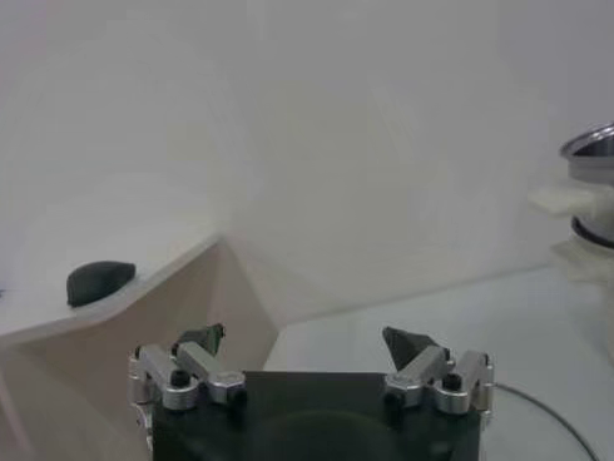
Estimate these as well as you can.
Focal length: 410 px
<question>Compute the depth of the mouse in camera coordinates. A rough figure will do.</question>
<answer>0.48 m</answer>
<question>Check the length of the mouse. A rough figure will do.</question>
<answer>0.09 m</answer>
